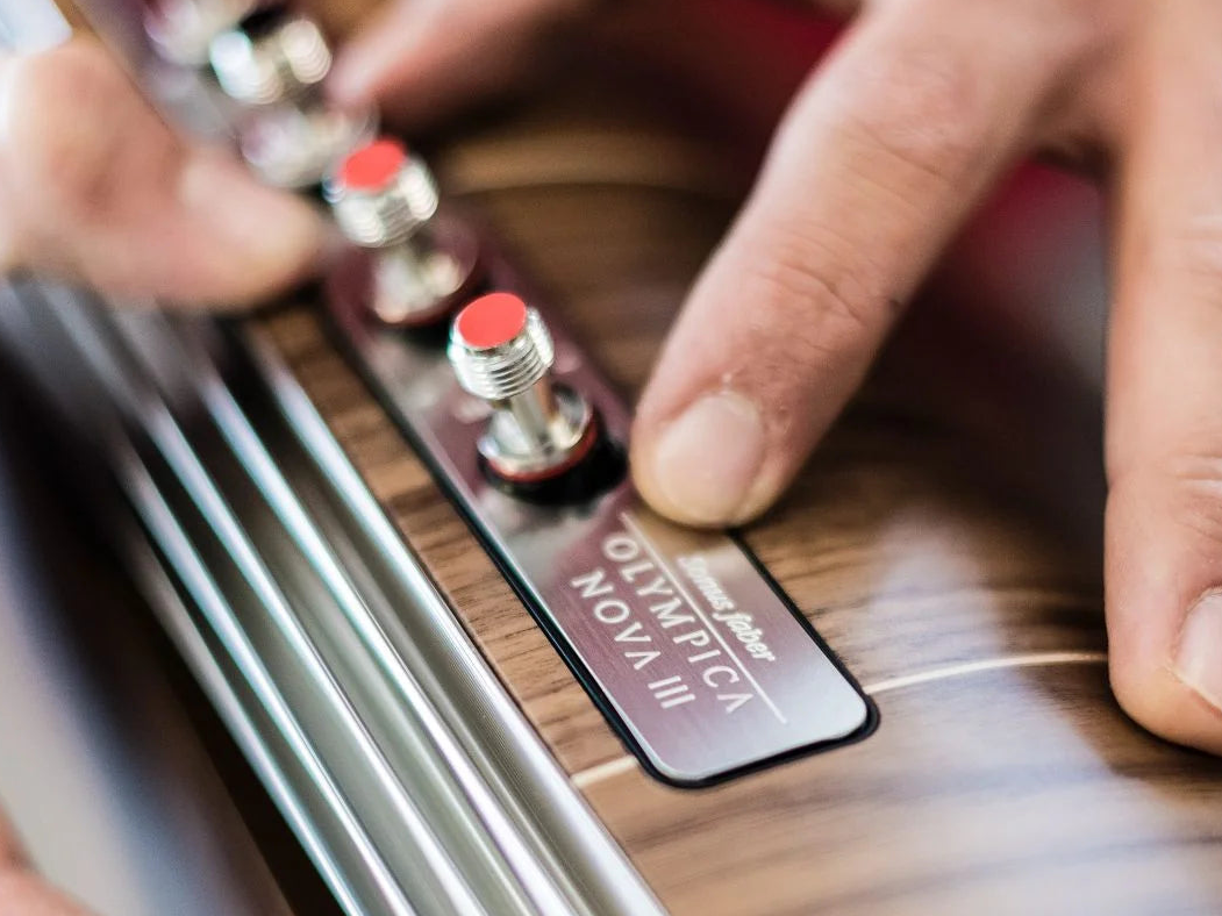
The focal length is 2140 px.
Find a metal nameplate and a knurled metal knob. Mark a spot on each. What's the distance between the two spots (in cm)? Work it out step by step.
Metal nameplate: at (620, 574), depth ≈ 22.8 cm
Knurled metal knob: at (519, 389), depth ≈ 22.9 cm
Offset across the image ≈ 2.3 cm
Depth offset = 22.9 − 22.8 = 0.1 cm
Straight-line distance = √(offset across the image² + depth offset²) = √(2.3² + 0.1²) = 2.3 cm
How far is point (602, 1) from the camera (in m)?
0.333
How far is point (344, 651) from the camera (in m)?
0.226
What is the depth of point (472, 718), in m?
0.215
